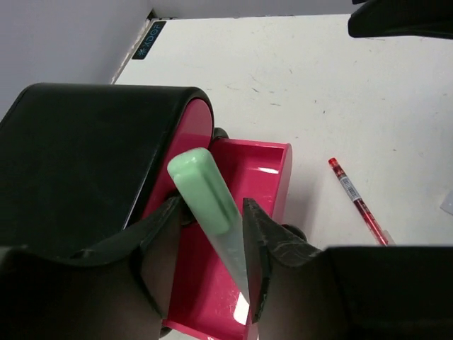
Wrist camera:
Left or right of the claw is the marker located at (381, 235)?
right

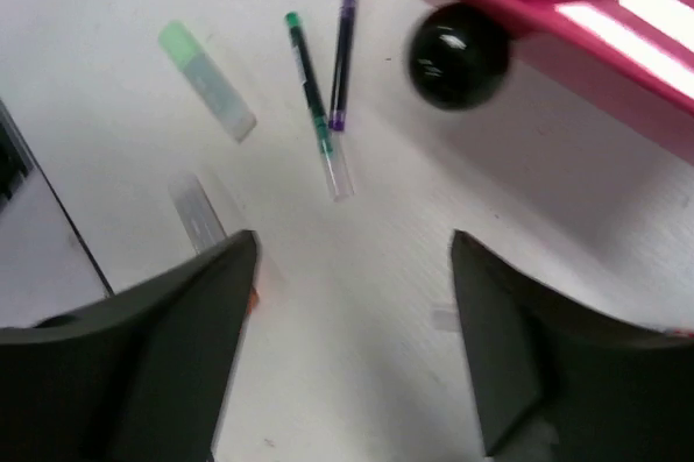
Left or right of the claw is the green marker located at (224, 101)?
left

